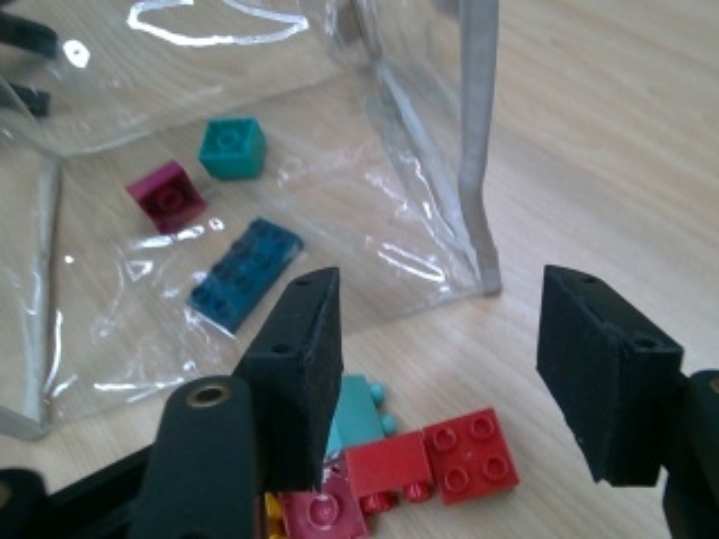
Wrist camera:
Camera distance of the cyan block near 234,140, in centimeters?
29.8 centimeters
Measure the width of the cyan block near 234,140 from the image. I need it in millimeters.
37 millimeters
